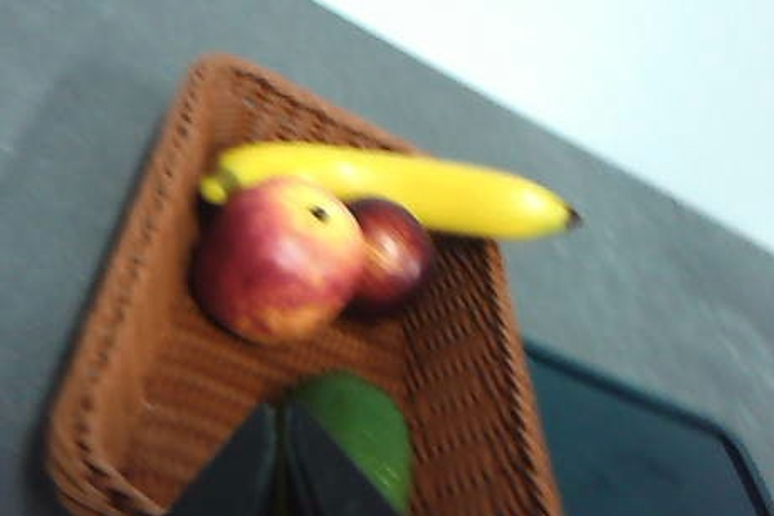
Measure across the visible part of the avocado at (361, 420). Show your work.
Real size: about 4.9 cm
Edges: (321, 376), (412, 475)
Size in the image = sqrt((412 - 321)^2 + (475 - 376)^2) = 134 px
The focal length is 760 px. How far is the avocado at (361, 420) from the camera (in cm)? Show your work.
Depth = focal length * real size / size in the image = 760 * 4.9 / 134 = 27.8 cm
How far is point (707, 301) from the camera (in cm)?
68.4
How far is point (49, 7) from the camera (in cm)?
47.2
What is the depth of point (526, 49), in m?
0.73
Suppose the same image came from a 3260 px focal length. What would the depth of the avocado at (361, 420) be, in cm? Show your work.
Depth = focal length * real size / size in the image = 3260 * 4.9 / 134 = 119.2 cm
